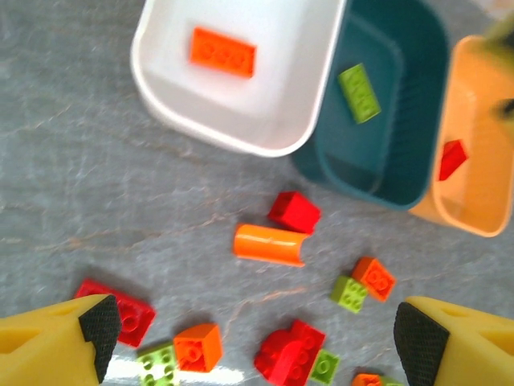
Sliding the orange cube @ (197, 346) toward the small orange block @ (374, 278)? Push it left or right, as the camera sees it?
Right.
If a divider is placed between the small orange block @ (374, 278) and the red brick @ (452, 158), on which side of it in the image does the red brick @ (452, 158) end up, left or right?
Right.
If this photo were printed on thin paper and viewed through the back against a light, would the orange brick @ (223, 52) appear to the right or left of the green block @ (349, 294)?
Right.
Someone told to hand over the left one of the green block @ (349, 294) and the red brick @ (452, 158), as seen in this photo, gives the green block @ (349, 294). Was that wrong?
No.
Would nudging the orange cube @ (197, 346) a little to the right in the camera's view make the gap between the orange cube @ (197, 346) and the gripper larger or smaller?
Smaller.
